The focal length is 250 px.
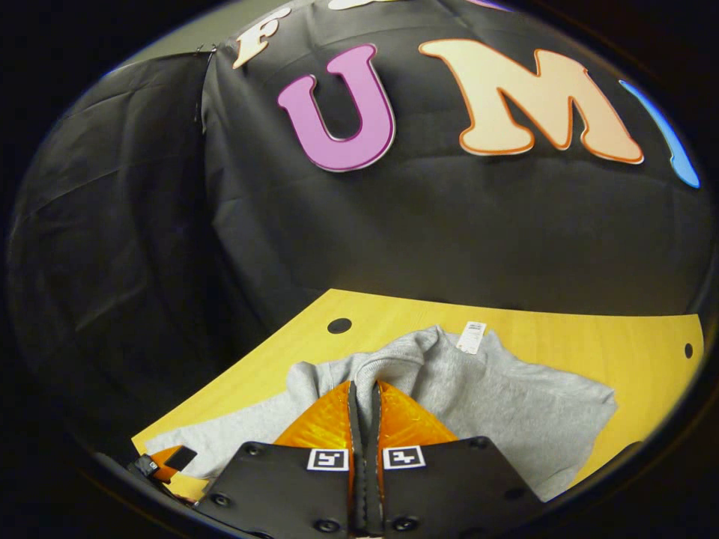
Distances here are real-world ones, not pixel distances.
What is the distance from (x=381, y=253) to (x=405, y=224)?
4.53 inches

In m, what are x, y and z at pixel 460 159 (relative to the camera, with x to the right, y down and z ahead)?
(0.186, -0.234, 0.379)

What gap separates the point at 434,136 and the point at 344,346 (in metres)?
0.514

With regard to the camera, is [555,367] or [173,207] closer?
[555,367]

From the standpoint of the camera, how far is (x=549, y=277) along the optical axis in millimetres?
396

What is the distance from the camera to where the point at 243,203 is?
742 millimetres

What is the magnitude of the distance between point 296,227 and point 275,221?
94mm

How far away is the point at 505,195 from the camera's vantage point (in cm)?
37.1

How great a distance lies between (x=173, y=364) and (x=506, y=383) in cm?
100.1

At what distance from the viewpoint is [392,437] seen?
7.3 cm

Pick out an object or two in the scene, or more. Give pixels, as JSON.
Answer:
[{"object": "ribbed cuff", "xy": [381, 367]}, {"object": "table", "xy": [580, 340]}]

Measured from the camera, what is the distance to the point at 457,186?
411mm

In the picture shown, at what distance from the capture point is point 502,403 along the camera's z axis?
9.60 inches

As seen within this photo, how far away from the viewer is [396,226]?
21.10 inches

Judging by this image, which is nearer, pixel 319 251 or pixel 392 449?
pixel 392 449

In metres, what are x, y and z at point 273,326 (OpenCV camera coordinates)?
(-0.410, 0.308, 1.073)

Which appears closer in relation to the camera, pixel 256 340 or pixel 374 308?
pixel 374 308

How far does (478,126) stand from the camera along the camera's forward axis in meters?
0.298
